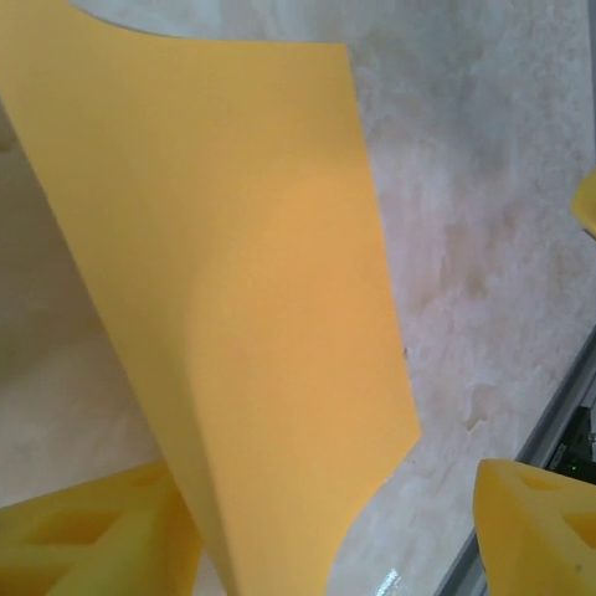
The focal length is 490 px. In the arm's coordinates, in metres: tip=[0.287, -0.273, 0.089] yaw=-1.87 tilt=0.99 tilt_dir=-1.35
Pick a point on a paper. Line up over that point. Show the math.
Paper: pixel (201, 167)
Going straight down, the gripper lands at: (137, 418)
Error right in the image: about 0.019 m
Error up in the image: about 0.074 m
Image right, in the arm's axes = (cos(yaw), sin(yaw)) = (cos(-1.87), sin(-1.87)) = (-0.295, -0.956)
Image up, in the arm's axes = (-sin(yaw), cos(yaw)) = (0.956, -0.295)
Move = error right * image right + error up * image up = 0.019 * (-0.295, -0.956) + 0.074 * (0.956, -0.295) = (0.065, -0.040) m
Target = tip + move = (0.287, -0.273) + (0.065, -0.040) = (0.352, -0.313) m
Length of the move = sqrt(0.065^2 + (-0.040)^2) = 0.076 m
Already lined up (within 0.02 m)? 0.076 >= 0.02, so no
